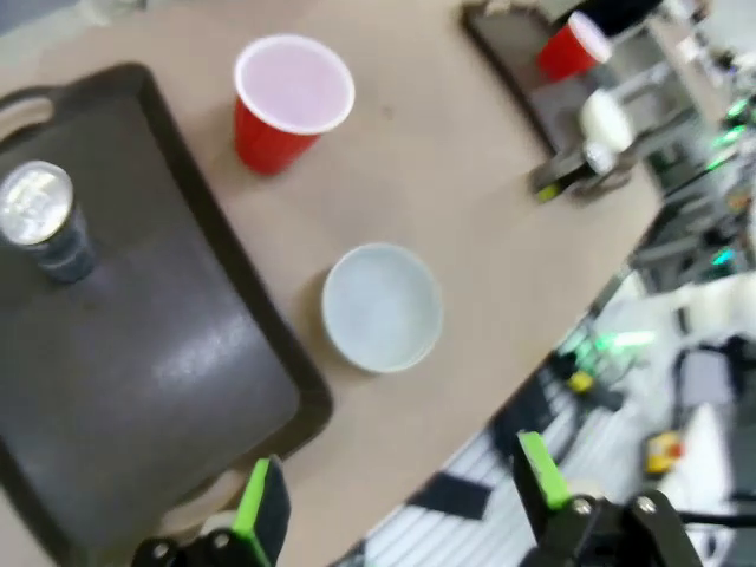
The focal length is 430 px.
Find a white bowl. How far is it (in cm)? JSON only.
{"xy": [384, 307], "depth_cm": 40.5}
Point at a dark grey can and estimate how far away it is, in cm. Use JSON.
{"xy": [46, 226], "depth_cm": 18.3}
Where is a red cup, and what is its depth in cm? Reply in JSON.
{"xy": [289, 99], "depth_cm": 31.2}
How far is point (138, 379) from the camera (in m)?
0.290
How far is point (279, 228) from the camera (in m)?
0.368
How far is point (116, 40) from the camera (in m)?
0.293
